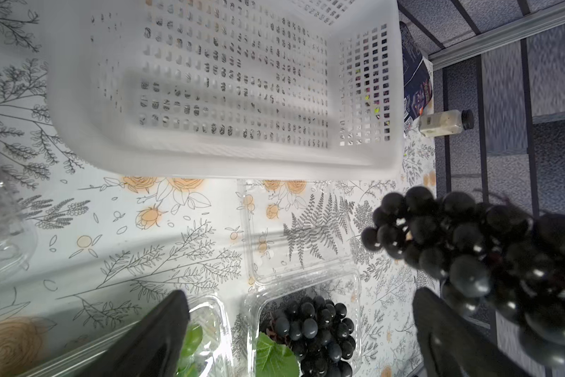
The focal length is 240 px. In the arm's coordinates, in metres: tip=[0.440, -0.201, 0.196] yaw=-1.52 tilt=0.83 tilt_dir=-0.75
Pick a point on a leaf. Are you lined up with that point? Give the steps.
Leaf: at (276, 360)
Going straight down, the gripper lands at: (186, 228)
Offset right in the image ≈ 0.098 m
Offset up in the image ≈ -0.151 m
Image right, in the arm's axes = (cos(yaw), sin(yaw)) = (cos(-1.52), sin(-1.52)) = (0.051, -0.999)
Image up, in the arm's axes = (-sin(yaw), cos(yaw)) = (0.999, 0.051)
Move = offset right * image right + offset up * image up = 0.098 * (0.051, -0.999) + (-0.151) * (0.999, 0.051) = (-0.146, -0.106) m
New position = tip + move = (0.440, -0.201) + (-0.146, -0.106) = (0.294, -0.307) m
Length of the move = sqrt((-0.146)^2 + (-0.106)^2) = 0.180 m
Lined up (within 0.02 m)? 0.180 >= 0.02, so no
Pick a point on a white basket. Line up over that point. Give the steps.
White basket: at (226, 63)
Going straight down, the gripper lands at: (186, 228)
Offset right in the image ≈ 0.038 m
Offset up in the image ≈ 0.167 m
Image right, in the arm's axes = (cos(yaw), sin(yaw)) = (cos(-1.52), sin(-1.52)) = (0.051, -0.999)
Image up, in the arm's axes = (-sin(yaw), cos(yaw)) = (0.999, 0.051)
Move = offset right * image right + offset up * image up = 0.038 * (0.051, -0.999) + 0.167 * (0.999, 0.051) = (0.169, -0.029) m
New position = tip + move = (0.440, -0.201) + (0.169, -0.029) = (0.609, -0.230) m
Length of the move = sqrt(0.169^2 + (-0.029)^2) = 0.171 m
Lined up before moving (within 0.02 m)? 0.171 >= 0.02, so no
